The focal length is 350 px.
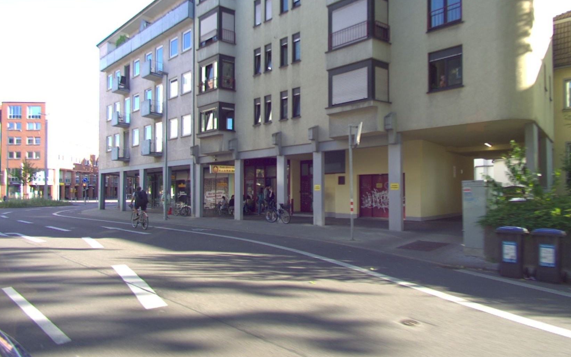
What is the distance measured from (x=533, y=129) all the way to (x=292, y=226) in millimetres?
10105

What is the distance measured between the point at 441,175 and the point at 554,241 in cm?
1118

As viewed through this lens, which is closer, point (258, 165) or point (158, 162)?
point (258, 165)

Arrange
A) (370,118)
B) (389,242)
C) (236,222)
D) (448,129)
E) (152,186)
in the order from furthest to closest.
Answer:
(152,186), (236,222), (370,118), (448,129), (389,242)

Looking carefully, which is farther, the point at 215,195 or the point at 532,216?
the point at 215,195

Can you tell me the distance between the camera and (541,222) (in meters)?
6.95

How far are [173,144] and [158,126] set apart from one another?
9.07 feet

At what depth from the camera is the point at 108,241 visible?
11249mm

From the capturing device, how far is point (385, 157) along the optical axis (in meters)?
16.1

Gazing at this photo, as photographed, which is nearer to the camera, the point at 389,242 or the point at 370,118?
the point at 389,242

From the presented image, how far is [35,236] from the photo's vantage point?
12698 millimetres

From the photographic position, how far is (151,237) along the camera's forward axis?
12.7 meters

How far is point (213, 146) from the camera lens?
1988cm

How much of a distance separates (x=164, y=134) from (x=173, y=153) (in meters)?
1.87

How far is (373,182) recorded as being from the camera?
1680 centimetres

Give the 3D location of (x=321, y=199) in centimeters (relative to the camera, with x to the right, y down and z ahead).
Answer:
(162, 93, 1557)

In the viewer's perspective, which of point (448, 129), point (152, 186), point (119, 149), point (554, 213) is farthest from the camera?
point (152, 186)

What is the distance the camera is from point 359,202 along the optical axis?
1719 cm

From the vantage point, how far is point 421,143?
49.1ft

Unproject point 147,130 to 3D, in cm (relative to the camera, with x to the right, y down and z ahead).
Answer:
(-1097, -369, 2792)

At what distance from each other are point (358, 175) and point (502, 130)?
21.2 feet

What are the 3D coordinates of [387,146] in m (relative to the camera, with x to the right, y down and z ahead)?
(3.98, -1.22, 13.45)

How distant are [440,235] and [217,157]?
13.3m
